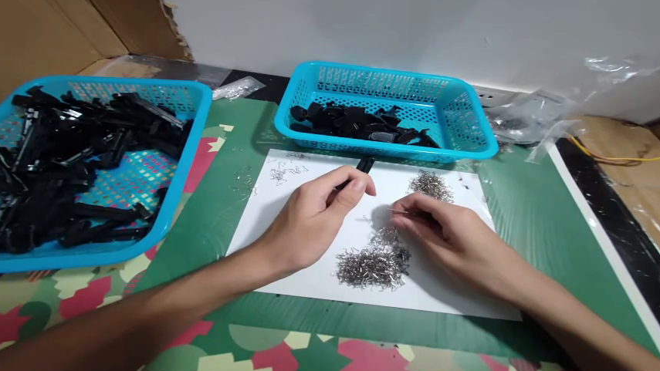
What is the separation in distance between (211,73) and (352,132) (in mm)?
315

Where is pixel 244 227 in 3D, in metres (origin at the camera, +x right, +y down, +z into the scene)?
(-0.093, 0.059, 0.283)

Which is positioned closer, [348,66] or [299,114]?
[299,114]

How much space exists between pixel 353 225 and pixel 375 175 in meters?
0.092

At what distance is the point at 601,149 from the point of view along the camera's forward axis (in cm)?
40.2

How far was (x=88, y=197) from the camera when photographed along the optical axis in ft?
0.925

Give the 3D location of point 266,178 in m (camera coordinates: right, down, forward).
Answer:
(-0.080, -0.013, 0.315)

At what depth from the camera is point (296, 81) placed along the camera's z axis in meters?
0.331

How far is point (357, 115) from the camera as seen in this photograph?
0.292 m

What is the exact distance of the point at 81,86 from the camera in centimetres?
28.3

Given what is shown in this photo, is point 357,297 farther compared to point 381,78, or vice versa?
point 381,78

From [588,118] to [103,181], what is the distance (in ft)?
2.515

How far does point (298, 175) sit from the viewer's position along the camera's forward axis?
322 millimetres

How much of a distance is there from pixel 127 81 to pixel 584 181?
0.669m

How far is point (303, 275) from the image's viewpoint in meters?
0.270

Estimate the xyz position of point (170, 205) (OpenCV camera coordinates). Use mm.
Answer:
(-140, 22, 224)

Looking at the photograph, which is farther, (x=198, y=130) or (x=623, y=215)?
(x=623, y=215)

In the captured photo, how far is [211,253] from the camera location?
26.9cm

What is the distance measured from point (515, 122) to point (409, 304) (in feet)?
1.201

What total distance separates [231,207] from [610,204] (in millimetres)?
513

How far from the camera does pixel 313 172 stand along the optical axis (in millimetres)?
326

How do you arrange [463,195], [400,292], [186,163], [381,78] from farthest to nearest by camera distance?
[381,78]
[463,195]
[400,292]
[186,163]

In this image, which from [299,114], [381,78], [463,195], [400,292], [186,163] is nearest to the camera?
[186,163]
